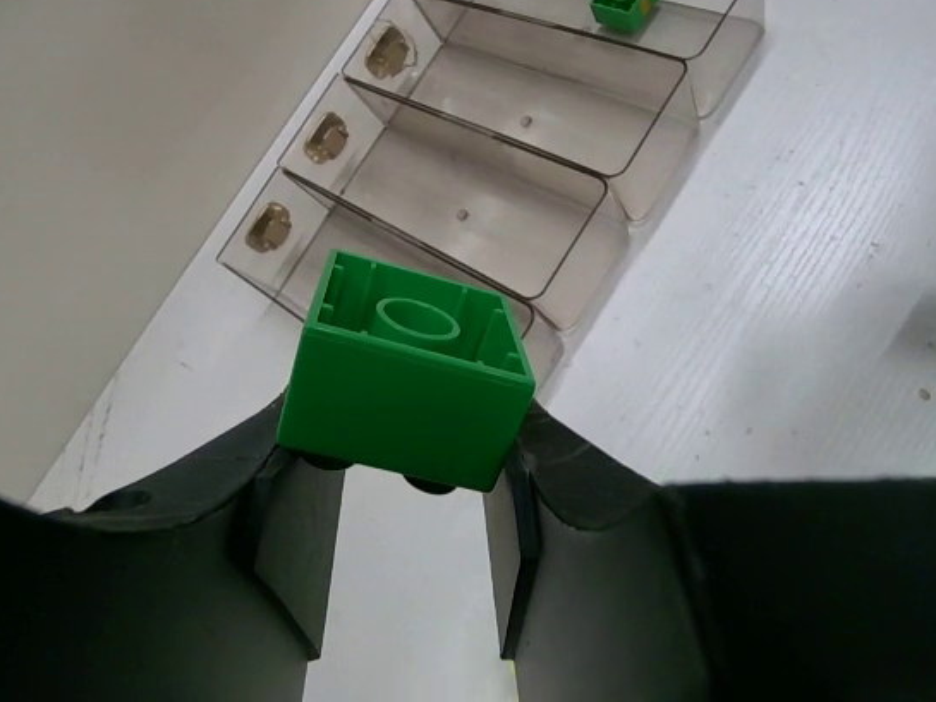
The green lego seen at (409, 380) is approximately 1.2 inches in width.
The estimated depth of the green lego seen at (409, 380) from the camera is 3.5 inches.
